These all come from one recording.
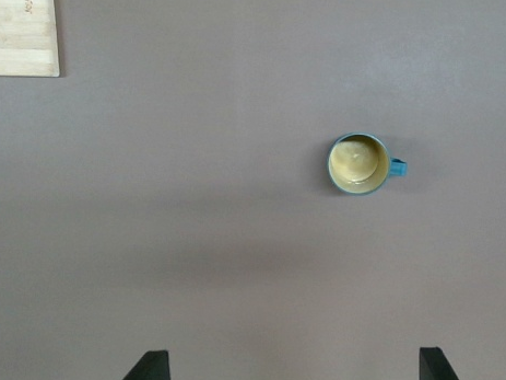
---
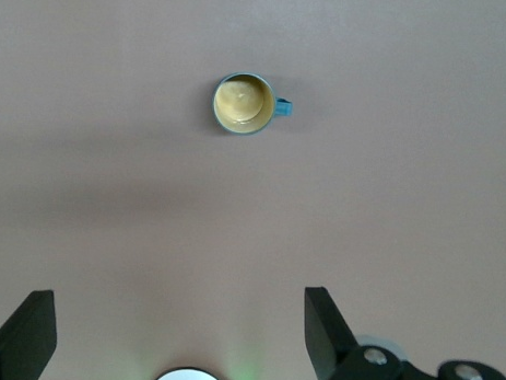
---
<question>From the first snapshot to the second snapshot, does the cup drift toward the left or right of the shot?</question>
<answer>left</answer>
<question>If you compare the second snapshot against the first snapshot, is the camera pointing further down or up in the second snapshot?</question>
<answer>down</answer>
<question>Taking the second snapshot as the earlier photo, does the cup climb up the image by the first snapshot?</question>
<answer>no</answer>
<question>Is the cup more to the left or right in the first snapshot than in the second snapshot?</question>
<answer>right</answer>
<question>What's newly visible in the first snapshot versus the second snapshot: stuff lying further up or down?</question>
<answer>up</answer>
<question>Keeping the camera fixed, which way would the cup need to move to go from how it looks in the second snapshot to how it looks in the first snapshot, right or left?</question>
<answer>right</answer>
